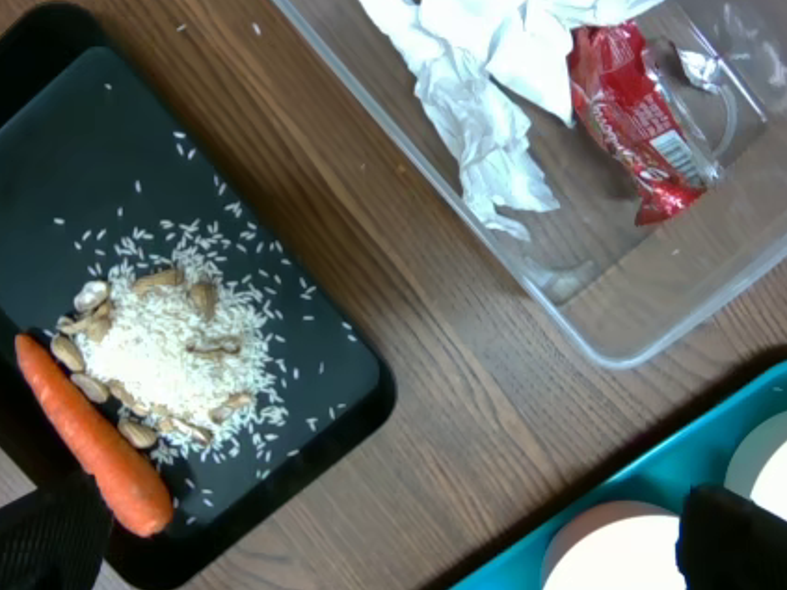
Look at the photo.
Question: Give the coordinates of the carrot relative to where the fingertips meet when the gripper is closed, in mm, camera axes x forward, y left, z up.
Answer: [231, 144, -70]

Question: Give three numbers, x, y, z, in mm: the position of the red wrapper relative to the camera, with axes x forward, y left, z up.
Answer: [309, -116, 96]

